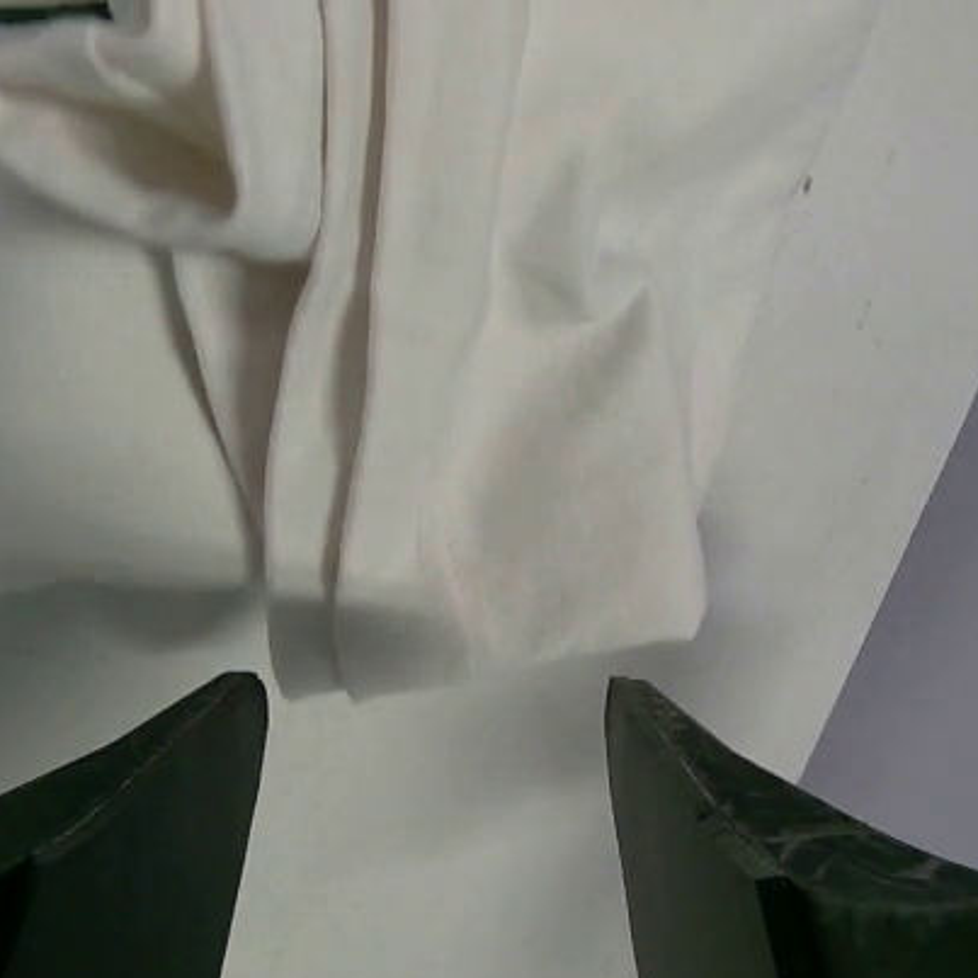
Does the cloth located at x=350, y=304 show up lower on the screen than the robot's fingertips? No.
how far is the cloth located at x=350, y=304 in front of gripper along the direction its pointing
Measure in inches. 1.2 in.
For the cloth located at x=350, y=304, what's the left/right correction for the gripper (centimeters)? Left: 1.0 cm.
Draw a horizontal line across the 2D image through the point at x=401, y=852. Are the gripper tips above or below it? Above.
